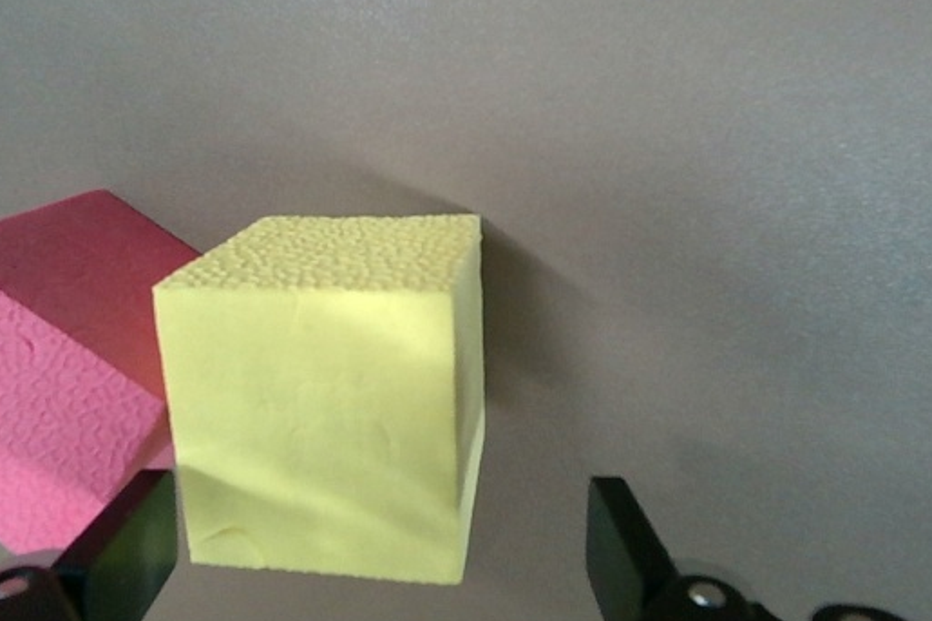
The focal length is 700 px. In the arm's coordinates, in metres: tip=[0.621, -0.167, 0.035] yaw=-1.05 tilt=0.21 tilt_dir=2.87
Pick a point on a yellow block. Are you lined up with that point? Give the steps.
Yellow block: pixel (326, 402)
Spot straight below the gripper: (383, 512)
Error right in the picture ~ -0.005 m
Error up in the picture ~ 0.037 m
Picture right, in the arm's axes = (cos(yaw), sin(yaw)) = (cos(-1.05), sin(-1.05)) = (0.498, -0.867)
Picture up, in the arm's axes = (-sin(yaw), cos(yaw)) = (0.867, 0.498)
Move = error right * picture right + error up * picture up = -0.005 * (0.498, -0.867) + 0.037 * (0.867, 0.498) = (0.030, 0.023) m
New position = tip + move = (0.621, -0.167) + (0.030, 0.023) = (0.651, -0.144) m
Length of the move = sqrt(0.030**2 + 0.023**2) = 0.038 m
Lined up (within 0.02 m)? 0.038 >= 0.02, so no
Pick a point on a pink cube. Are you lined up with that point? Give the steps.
Pink cube: pixel (17, 375)
Spot straight below the gripper: (383, 512)
Error right in the picture ~ -0.073 m
Error up in the picture ~ 0.039 m
Picture right, in the arm's axes = (cos(yaw), sin(yaw)) = (cos(-1.05), sin(-1.05)) = (0.498, -0.867)
Picture up, in the arm's axes = (-sin(yaw), cos(yaw)) = (0.867, 0.498)
Move = error right * picture right + error up * picture up = -0.073 * (0.498, -0.867) + 0.039 * (0.867, 0.498) = (-0.003, 0.083) m
New position = tip + move = (0.621, -0.167) + (-0.003, 0.083) = (0.618, -0.084) m
Length of the move = sqrt((-0.003)**2 + 0.083**2) = 0.083 m
Lined up (within 0.02 m)? 0.083 >= 0.02, so no
